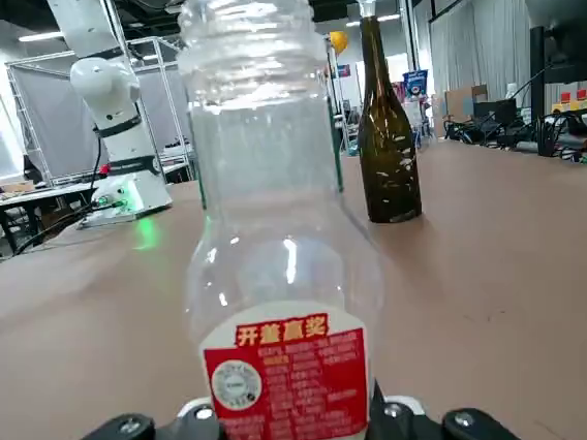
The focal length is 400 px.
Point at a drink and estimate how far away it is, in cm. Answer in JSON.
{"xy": [276, 250], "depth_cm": 10.3}
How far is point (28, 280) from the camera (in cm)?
66.0
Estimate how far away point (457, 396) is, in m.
0.242
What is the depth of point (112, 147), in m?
1.022
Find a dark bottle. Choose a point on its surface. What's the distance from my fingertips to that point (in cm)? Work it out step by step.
Where the fingertips would meet: at (310, 372), depth ≈ 15.6 cm
Dark bottle: at (389, 149), depth ≈ 58.0 cm
Forward = object depth - fingertip depth = 58.0 - 15.6 = 42.4 cm
Right of the fingertips ≈ 9.1 cm
Down from the fingertips ≈ -17.5 cm
Distance = √(forward² + right² + down²) = √(42.4² + 9.1² + (-17.5)²) = 46.8 cm
